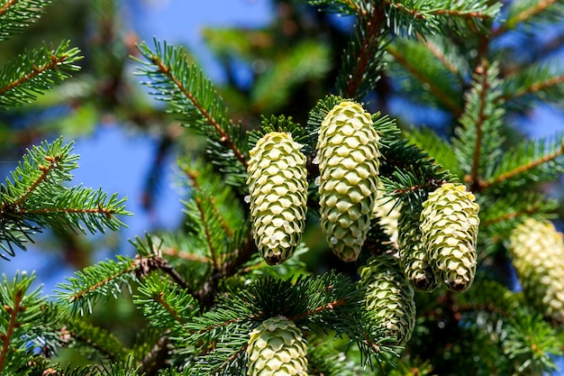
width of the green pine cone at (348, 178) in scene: 3.3 centimeters
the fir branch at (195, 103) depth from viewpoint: 69.6 centimeters
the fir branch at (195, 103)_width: 3.1 centimeters
